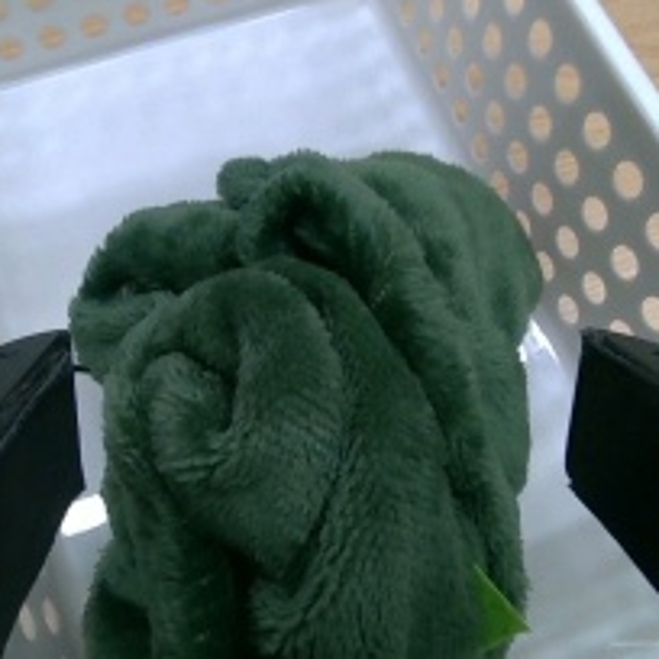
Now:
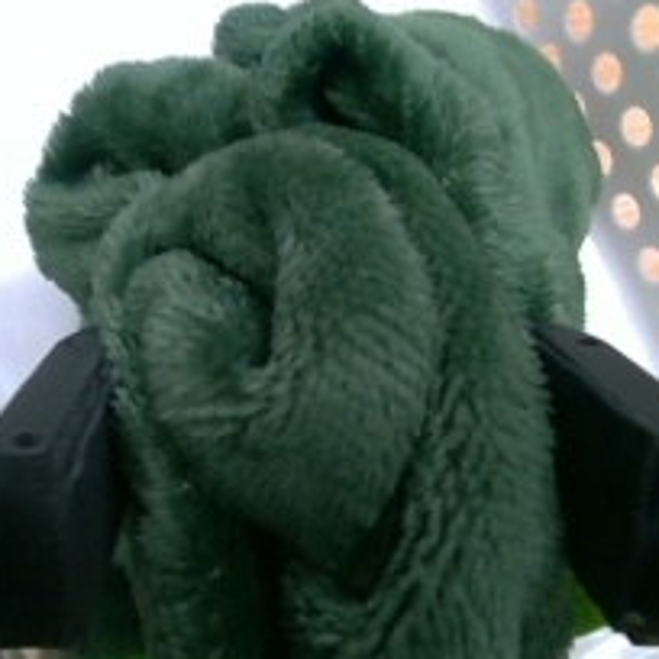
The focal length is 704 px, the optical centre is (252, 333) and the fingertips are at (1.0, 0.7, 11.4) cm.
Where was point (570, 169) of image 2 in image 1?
[508, 276]
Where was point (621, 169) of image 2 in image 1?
[560, 275]
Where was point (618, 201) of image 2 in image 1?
[562, 301]
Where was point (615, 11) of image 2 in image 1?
[542, 152]
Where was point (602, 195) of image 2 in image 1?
[544, 296]
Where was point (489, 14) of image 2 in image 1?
[450, 147]
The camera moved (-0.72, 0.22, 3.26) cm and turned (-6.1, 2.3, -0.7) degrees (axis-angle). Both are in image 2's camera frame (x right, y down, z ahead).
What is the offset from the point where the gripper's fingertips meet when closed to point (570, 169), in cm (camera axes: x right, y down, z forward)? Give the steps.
Match in image 1: (508, 276)
Lens distortion: small
With the camera's turn undone = (508, 276) rotated by (6.1, -2.3, 0.7) degrees = (481, 204)
Parallax in x = 481 − 570 = -89 px
Pixels from centre = 481 − 252 = 229 px
Depth = (focal length × move right − pixels from centre × move ahead) / parallax = (704 × (-0.72) − 229 × 3.26) / (-89) = (-506.88 − 746.54) / (-89) = -1253.42 / (-89) = 14.1 cm
Right of the camera = (x − centre x) × depth / focal length = (570 − 252) × 14.1 / 704 = 6.4 cm
Down from the camera = (y − centre y) × depth / focal length = (169 − 333) × 14.1 / 704 = -3.3 cm
From the fingertips = (right, down, depth) − fingertips = (6.4, -3.3, 14.1) − (1.0, 0.7, 11.4) = (5.4, -4.0, 2.7) cm
Between the fingers? no
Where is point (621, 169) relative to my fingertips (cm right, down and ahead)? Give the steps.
Match in image 1: (560, 275)
Lens distortion: small
With the camera's turn undone = (560, 275) rotated by (6.1, -2.3, 0.7) degrees = (532, 204)
Parallax in x = 532 − 621 = -89 px
Pixels from centre = 532 − 252 = 280 px
Depth = (focal length × move right − pixels from centre × move ahead) / parallax = (704 × (-0.72) − 280 × 3.26) / (-89) = (-506.88 − 912.8) / (-89) = -1419.68 / (-89) = 16.0 cm
Right of the camera = (x − centre x) × depth / focal length = (621 − 252) × 16.0 / 704 = 8.4 cm
Down from the camera = (y − centre y) × depth / focal length = (169 − 333) × 16.0 / 704 = -3.7 cm
From the fingertips = (right, down, depth) − fingertips = (8.4, -3.7, 16.0) − (1.0, 0.7, 11.4) = (7.4, -4.4, 4.6) cm
Between the fingers? no
